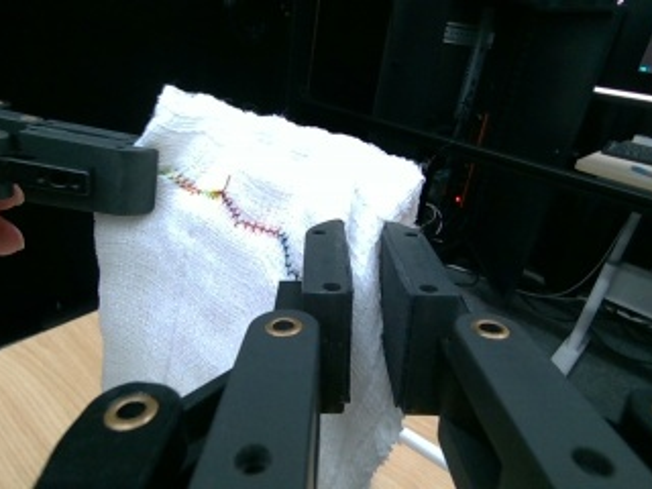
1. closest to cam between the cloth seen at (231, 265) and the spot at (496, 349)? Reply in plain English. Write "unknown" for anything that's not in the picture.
The spot at (496, 349) sits closer.
